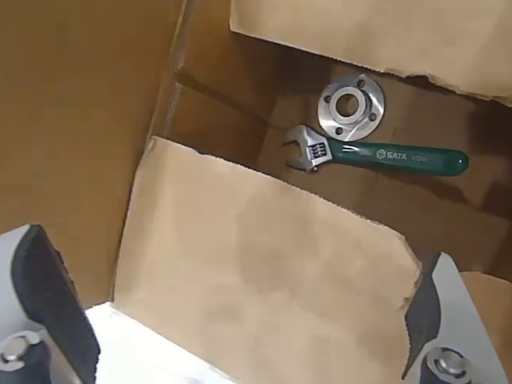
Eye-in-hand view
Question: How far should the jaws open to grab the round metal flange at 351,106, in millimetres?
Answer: About 55 millimetres.

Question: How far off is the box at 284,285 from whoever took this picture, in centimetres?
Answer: About 21 centimetres.

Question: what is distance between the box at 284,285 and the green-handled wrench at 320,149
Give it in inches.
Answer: About 7 inches.

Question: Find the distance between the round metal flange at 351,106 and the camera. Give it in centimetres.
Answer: About 32 centimetres.

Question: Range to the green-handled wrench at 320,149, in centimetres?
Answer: About 35 centimetres.

